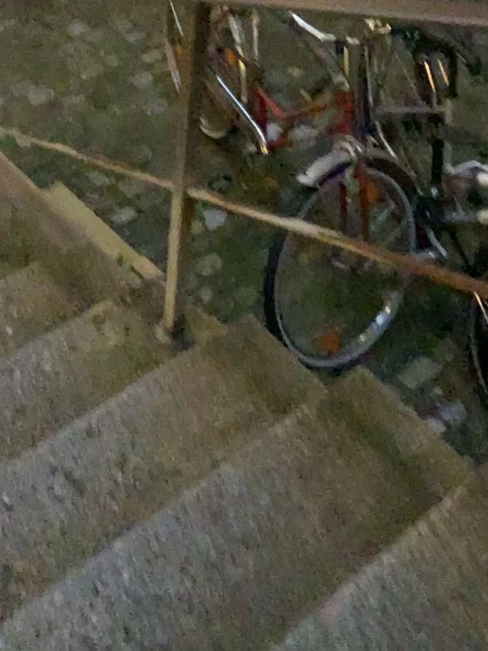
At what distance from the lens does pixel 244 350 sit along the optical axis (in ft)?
7.19

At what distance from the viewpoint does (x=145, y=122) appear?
3915 mm

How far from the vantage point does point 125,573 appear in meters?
1.66

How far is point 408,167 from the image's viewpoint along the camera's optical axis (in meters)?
3.31

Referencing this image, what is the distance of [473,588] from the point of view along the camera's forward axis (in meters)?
1.49

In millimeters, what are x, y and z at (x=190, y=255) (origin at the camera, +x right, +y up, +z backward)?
(-163, 213, -3210)

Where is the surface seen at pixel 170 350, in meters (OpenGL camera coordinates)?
(-0.16, -0.05, -2.27)

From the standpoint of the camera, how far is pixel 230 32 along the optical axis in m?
3.63

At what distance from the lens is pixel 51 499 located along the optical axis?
75.3 inches

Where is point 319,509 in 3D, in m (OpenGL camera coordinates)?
(0.12, -0.30, -1.73)

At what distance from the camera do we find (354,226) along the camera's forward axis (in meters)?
3.11

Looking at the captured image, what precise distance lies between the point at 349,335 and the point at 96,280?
86cm

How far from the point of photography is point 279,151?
3.67 meters
